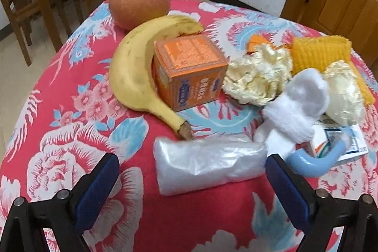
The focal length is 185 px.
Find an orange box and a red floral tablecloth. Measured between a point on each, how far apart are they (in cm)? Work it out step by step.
Orange box: at (192, 72), depth ≈ 12.5 cm
Red floral tablecloth: at (189, 228), depth ≈ 10.3 cm
Difference in the image plane ≈ 10.5 cm
Depth difference = 12.5 − 10.3 = 2.2 cm
Straight-line distance = √(difference in the image plane² + depth difference²) = √(10.5² + 2.2²) = 10.7 cm
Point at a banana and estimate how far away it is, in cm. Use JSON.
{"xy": [132, 72], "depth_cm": 14.0}
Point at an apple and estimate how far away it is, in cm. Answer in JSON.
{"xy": [139, 2], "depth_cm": 17.7}
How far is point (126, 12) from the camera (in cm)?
18.1
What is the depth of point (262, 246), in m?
0.095
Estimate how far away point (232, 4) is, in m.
1.468
